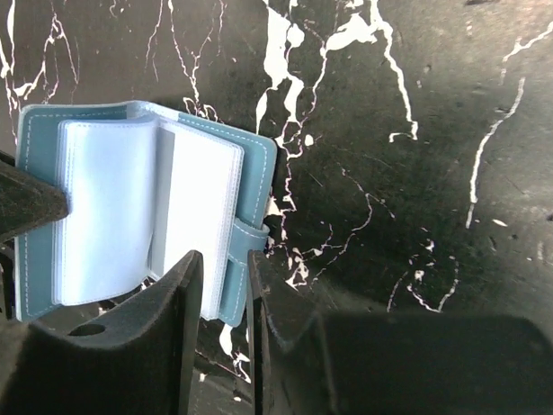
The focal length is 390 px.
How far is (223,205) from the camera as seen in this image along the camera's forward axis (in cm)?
18.6

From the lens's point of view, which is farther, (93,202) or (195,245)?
(195,245)

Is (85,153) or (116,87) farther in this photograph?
(116,87)

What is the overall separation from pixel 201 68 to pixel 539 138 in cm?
14.1

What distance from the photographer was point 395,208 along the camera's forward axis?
0.164 m

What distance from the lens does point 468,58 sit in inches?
5.53

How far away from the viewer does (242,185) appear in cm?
18.7

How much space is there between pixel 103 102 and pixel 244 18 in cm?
10.2

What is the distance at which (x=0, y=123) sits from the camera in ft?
0.895

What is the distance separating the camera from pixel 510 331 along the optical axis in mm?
35

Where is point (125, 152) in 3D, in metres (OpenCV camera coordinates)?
(-0.071, -0.026, 0.177)

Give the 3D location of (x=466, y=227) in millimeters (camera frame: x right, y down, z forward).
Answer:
(72, 8, 155)

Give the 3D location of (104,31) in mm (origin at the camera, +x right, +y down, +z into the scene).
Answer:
(-95, -97, 207)

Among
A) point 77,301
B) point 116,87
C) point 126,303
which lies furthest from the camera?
point 116,87

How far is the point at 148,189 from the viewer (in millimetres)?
196

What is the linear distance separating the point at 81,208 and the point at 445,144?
0.502 feet

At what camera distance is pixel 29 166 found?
0.487 ft

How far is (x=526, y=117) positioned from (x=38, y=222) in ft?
0.613

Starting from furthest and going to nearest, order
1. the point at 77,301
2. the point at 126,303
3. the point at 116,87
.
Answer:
the point at 116,87 > the point at 77,301 > the point at 126,303

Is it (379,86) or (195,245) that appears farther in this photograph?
(195,245)

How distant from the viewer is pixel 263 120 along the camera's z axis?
0.180 m

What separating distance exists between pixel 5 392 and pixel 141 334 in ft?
0.119
